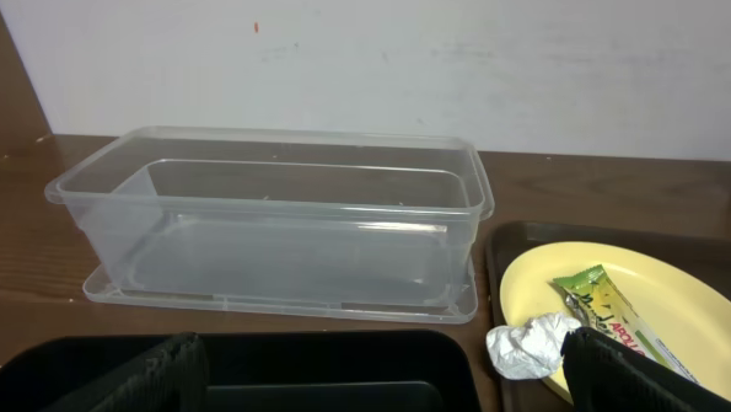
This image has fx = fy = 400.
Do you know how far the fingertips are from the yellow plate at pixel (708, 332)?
33.0 cm.
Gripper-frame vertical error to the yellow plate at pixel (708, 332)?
14.5 cm down.
